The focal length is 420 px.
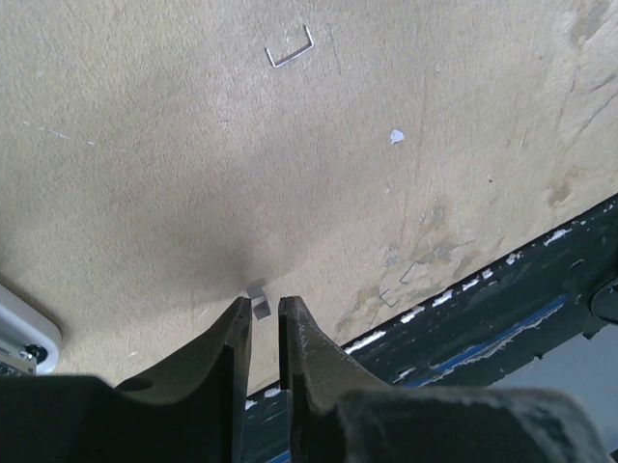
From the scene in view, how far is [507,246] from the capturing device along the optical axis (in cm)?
21.1

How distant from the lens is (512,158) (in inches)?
6.91

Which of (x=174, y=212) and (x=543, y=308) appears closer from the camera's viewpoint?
(x=174, y=212)

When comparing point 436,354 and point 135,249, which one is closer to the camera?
point 135,249

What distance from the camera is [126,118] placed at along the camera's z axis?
10.7 centimetres

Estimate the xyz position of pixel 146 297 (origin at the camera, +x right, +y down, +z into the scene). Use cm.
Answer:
(-5.6, 2.3, 14.1)

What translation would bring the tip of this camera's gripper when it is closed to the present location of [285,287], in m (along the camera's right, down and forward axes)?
(0.004, -0.004, 0.018)

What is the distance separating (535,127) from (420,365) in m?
0.139

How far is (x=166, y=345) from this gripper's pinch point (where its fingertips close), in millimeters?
46

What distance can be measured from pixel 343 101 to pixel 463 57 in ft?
0.146

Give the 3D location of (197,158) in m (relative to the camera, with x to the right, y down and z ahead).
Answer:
(-0.033, -0.021, 0.121)

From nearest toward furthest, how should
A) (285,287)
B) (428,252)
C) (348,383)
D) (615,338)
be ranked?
(348,383)
(285,287)
(428,252)
(615,338)

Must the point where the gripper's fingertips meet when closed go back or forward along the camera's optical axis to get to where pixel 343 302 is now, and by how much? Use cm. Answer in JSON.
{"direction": "forward", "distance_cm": 3.8}

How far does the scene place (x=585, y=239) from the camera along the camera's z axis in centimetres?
23.1

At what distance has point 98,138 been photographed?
0.350ft

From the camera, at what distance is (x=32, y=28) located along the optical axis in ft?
0.291

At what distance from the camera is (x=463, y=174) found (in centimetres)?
16.9

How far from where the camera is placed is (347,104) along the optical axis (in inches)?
5.14

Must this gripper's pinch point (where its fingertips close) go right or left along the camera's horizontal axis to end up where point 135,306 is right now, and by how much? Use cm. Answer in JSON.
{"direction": "left", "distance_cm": 4.7}

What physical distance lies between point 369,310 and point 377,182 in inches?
2.73

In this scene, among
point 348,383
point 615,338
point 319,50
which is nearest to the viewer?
point 348,383

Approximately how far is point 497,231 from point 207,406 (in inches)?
6.87

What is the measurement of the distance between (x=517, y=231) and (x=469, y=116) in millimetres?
81

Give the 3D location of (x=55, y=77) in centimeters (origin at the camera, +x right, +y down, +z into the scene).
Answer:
(-6.0, -3.6, 9.5)

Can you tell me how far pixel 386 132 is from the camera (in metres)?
0.143

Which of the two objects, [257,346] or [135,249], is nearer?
[135,249]

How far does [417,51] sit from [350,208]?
0.057 m
